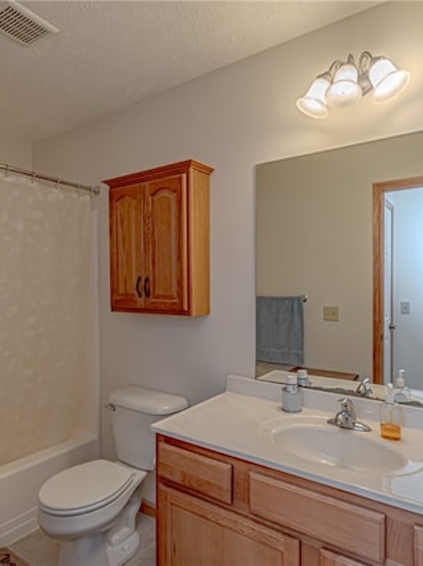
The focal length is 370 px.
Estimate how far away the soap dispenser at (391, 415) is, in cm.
141.3
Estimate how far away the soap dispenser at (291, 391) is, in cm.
158.8
